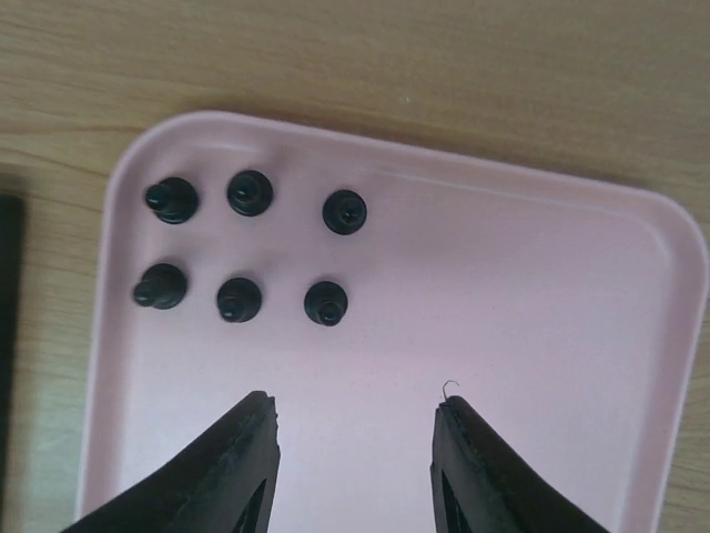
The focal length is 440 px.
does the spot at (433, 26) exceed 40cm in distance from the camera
no
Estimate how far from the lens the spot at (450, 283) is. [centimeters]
approximately 16.4cm
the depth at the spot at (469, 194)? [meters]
approximately 0.161m
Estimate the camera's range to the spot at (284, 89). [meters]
approximately 0.152m
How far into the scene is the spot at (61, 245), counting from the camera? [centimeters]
approximately 14.7cm
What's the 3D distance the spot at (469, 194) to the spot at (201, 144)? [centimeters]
approximately 9.7cm
